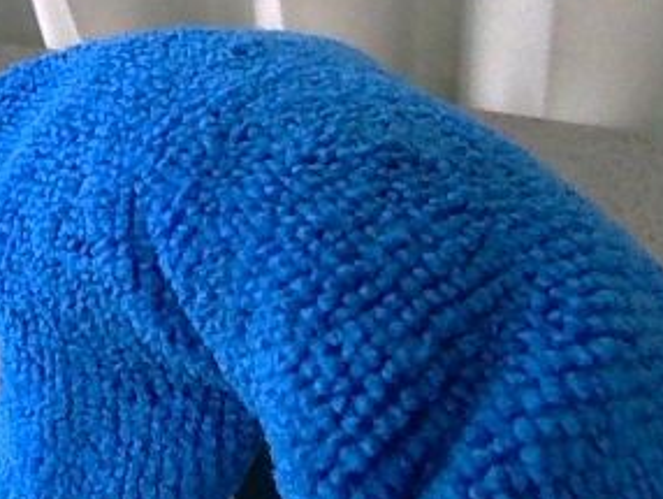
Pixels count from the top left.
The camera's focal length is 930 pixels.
point (624, 275) depth estimate - 77 mm.
point (40, 247) depth (from camera) - 92 mm.
measured distance point (601, 244) to point (311, 497) - 32 mm.
depth reading for point (295, 84) - 90 mm.
distance point (209, 321) to point (295, 84) - 25 mm.
point (311, 497) depth (from camera) - 69 mm.
